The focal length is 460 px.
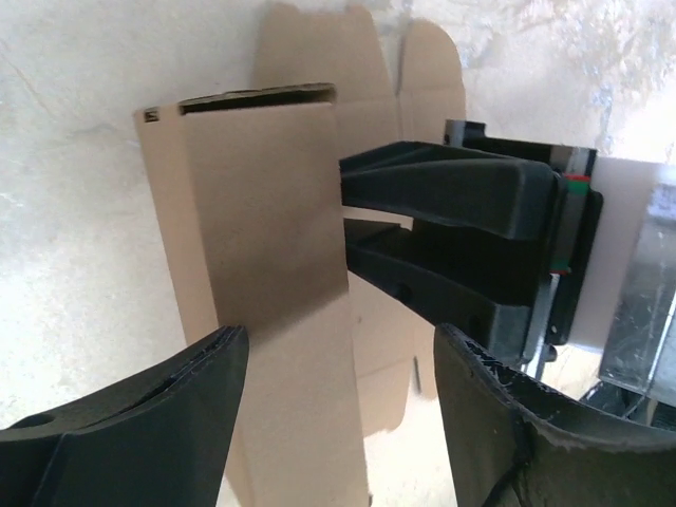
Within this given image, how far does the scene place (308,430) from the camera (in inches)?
6.87

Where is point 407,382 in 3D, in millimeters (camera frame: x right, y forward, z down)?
(50, 322, 92)

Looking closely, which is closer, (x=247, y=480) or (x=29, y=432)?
(x=29, y=432)

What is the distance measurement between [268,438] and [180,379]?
80 millimetres

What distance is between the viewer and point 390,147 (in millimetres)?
210

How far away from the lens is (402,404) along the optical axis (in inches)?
12.81

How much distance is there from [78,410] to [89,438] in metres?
0.020

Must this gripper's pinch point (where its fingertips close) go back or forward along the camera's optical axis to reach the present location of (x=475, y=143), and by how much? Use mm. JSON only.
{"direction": "forward", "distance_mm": 44}

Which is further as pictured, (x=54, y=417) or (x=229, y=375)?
(x=229, y=375)

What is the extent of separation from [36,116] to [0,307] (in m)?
0.081

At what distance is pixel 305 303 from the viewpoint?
0.534ft

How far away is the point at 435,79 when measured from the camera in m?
0.275

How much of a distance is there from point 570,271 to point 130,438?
12.9 cm

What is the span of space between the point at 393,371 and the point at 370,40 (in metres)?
0.209

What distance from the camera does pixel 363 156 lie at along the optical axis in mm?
209

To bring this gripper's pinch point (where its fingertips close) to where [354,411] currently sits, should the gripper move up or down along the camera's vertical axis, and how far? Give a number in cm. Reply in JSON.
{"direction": "down", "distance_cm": 3.8}

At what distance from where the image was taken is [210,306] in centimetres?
15.1

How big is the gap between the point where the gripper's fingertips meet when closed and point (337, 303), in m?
0.024

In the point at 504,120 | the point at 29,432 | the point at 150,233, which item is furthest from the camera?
the point at 504,120

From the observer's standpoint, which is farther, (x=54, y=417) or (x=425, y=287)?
(x=425, y=287)

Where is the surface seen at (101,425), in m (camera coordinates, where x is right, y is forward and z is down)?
(-0.035, 0.069, 0.026)

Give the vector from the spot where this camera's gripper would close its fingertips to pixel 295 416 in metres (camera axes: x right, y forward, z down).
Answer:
(-0.016, 0.022, 0.035)

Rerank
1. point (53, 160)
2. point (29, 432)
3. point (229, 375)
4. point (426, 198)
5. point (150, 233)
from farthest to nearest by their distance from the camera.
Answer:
point (150, 233) → point (53, 160) → point (426, 198) → point (229, 375) → point (29, 432)

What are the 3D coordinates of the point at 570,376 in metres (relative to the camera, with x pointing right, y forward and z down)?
(0.228, 0.428, 0.120)

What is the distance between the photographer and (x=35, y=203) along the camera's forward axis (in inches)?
7.68

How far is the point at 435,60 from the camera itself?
0.272 metres

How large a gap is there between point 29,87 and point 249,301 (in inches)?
5.06
